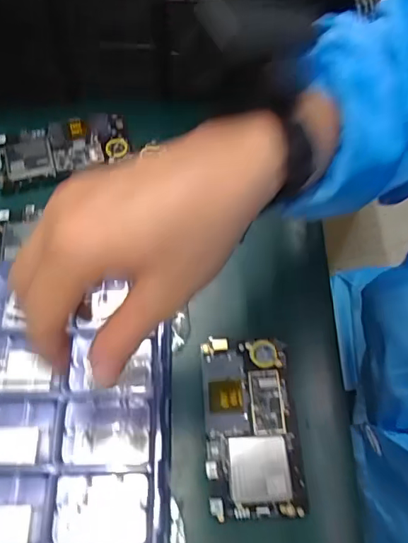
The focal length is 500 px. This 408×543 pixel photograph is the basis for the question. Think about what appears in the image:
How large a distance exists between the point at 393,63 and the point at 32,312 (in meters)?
0.226

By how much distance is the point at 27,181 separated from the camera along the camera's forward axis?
0.454 meters

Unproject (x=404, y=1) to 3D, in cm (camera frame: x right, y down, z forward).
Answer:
(11.9, -16.1, 29.5)

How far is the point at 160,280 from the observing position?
0.199 metres

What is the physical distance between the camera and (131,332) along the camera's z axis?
213 mm

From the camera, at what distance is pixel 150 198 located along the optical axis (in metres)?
0.195

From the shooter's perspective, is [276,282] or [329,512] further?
[276,282]

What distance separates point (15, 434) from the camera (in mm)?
331

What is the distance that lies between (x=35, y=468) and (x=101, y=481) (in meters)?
0.044

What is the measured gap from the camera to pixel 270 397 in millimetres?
372

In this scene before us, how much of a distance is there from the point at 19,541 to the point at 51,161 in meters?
0.313

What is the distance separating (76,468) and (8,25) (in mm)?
366

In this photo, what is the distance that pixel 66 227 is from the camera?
0.623ft

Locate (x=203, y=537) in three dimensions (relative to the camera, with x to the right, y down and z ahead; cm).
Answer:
(-0.1, 17.6, 33.2)

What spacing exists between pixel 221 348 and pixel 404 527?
16.6 centimetres

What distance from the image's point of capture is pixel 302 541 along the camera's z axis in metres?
0.334

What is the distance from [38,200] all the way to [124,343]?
27.8 centimetres

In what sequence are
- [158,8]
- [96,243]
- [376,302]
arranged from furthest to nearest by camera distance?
[158,8]
[376,302]
[96,243]

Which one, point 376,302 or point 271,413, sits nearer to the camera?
point 376,302

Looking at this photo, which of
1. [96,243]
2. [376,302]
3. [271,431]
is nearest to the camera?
[96,243]

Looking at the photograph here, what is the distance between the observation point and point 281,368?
15.07 inches

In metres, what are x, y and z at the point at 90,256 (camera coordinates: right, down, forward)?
(-0.044, -0.006, 0.190)
